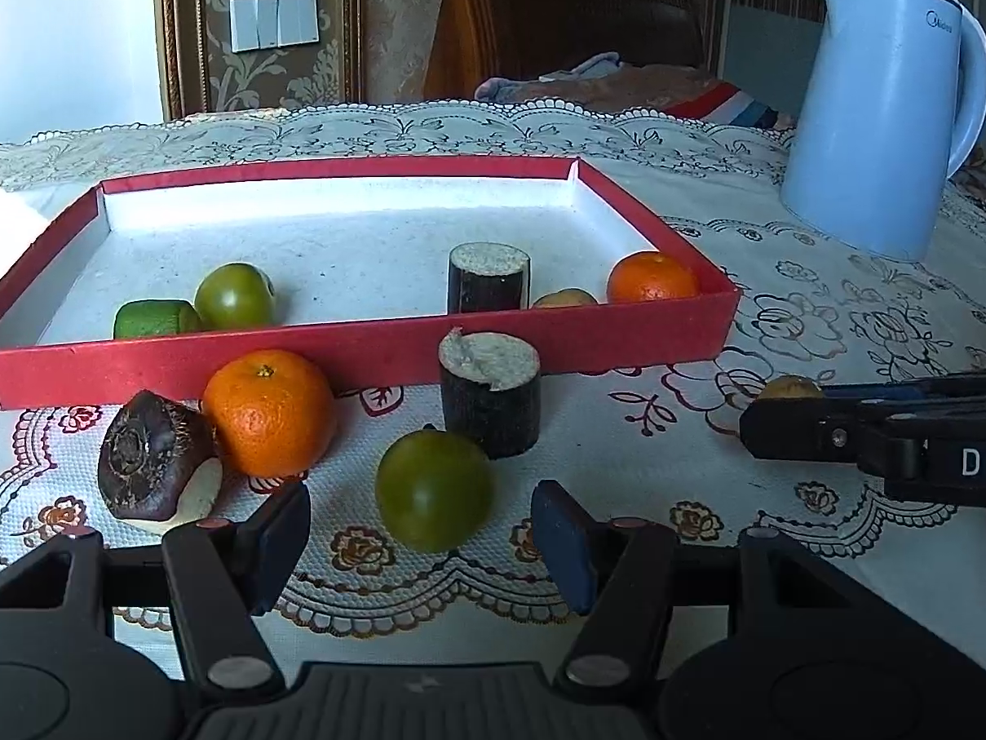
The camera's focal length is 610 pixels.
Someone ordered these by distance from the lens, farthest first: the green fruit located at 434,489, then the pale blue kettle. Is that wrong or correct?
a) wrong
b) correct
a) wrong
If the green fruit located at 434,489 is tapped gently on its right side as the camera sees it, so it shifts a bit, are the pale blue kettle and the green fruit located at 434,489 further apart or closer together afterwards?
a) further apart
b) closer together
a) further apart
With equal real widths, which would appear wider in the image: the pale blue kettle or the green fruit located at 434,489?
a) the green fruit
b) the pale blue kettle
a) the green fruit
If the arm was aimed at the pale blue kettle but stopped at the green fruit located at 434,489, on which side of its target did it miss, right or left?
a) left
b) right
a) left
